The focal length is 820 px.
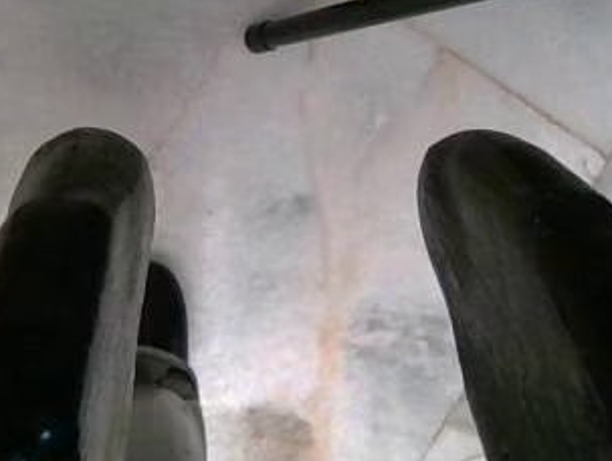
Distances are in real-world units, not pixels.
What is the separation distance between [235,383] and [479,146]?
1.897ft

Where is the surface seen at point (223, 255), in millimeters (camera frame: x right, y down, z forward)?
(-66, 19, 646)

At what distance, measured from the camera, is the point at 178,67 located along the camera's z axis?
62.8 cm

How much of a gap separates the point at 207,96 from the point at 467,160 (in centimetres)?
55.3

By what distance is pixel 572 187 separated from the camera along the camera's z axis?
0.286 ft

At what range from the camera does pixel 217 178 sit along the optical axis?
640 millimetres

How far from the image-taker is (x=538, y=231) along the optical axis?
79 millimetres

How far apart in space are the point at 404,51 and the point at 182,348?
0.949 ft

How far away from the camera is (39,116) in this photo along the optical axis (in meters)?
0.617

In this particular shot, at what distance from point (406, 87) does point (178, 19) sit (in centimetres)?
18.9

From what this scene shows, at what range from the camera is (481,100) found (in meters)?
0.663

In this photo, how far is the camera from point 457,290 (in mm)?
93

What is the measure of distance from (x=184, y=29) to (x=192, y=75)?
3.7cm

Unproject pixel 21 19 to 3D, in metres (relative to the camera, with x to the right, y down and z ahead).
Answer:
(-0.221, -0.163, 0.607)

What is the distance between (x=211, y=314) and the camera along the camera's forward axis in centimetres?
65.0

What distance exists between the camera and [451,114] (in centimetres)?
66.0

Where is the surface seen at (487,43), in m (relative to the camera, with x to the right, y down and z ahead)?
(0.145, -0.150, 0.659)

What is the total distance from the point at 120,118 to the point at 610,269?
0.584 m
